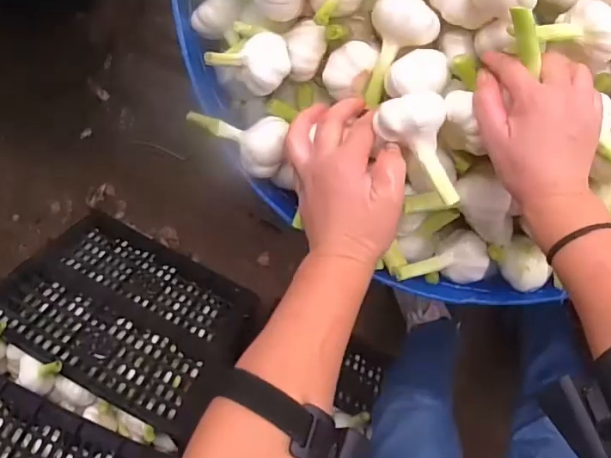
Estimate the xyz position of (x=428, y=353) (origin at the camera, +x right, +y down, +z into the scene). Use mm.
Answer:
(204, 205, 839)

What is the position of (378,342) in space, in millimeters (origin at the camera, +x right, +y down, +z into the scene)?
(160, 251, 1141)

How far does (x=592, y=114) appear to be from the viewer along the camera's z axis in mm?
338

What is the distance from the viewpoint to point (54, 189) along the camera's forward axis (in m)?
1.162

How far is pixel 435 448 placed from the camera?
0.621 meters

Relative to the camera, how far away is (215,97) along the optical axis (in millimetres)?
484

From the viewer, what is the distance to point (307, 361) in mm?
316

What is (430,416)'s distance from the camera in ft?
2.198

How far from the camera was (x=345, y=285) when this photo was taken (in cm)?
35.8

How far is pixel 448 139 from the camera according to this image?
1.320 ft

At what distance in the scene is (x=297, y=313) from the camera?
0.340 meters

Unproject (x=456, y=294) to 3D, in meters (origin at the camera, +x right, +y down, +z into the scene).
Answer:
(0.142, 0.061, 0.481)

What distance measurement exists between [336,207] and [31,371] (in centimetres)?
59.9
